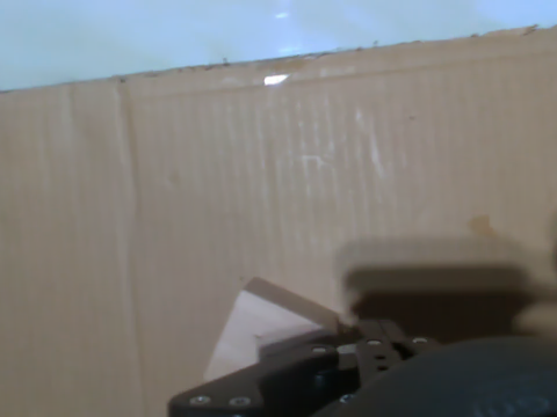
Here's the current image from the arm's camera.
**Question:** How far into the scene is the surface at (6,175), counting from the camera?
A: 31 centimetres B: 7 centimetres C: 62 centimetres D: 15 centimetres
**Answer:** A

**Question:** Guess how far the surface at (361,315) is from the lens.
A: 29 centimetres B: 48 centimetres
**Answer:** A

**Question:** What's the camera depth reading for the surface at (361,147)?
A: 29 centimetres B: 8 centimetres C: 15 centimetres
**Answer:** A

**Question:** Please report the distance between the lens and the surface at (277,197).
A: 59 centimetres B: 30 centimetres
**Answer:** B

